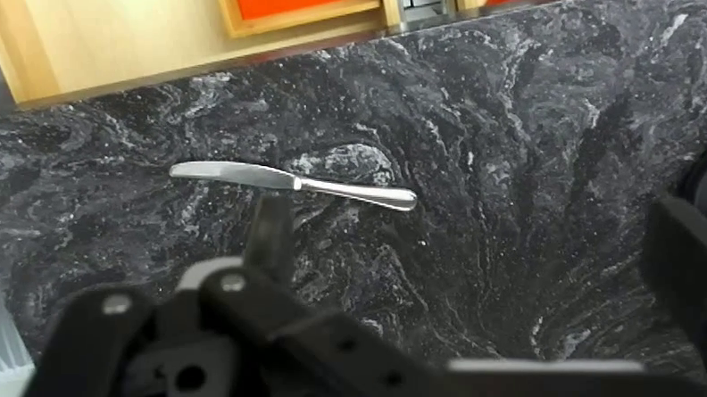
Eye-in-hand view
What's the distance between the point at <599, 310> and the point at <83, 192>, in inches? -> Estimated: 21.0 in.
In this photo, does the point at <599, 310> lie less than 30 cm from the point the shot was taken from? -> no
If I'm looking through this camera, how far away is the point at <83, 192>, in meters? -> I'd say 0.595 m.
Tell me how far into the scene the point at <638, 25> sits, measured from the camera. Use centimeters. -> Estimated at 56.8 cm.
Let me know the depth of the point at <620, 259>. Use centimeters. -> The camera is 67.9 cm from the point at <620, 259>.
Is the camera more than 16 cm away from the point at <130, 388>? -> no
